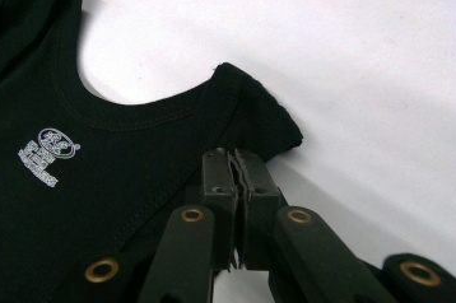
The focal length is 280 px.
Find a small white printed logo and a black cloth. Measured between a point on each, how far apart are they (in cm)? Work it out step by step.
Small white printed logo: pixel (55, 147), depth: about 13.7 cm
Black cloth: pixel (65, 167), depth: about 13.1 cm
Gap across the image: about 1.3 cm
Depth gap = 13.7 - 13.1 = 0.6 cm
Straight-line distance = sqrt(gap across the image^2 + depth gap^2) = sqrt(1.3^2 + 0.6^2) = 1.4 cm
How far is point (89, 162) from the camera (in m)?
0.13
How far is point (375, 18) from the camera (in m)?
0.14
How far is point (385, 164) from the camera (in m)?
0.11
